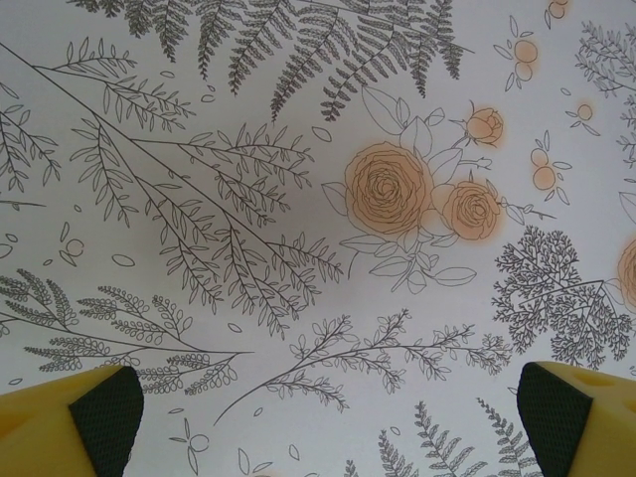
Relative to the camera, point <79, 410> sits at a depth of 72 millimeters.
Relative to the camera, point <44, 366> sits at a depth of 133 millimeters.
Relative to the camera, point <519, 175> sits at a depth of 180 millimeters.
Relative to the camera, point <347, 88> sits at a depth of 162 millimeters.
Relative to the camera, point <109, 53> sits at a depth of 142 millimeters.
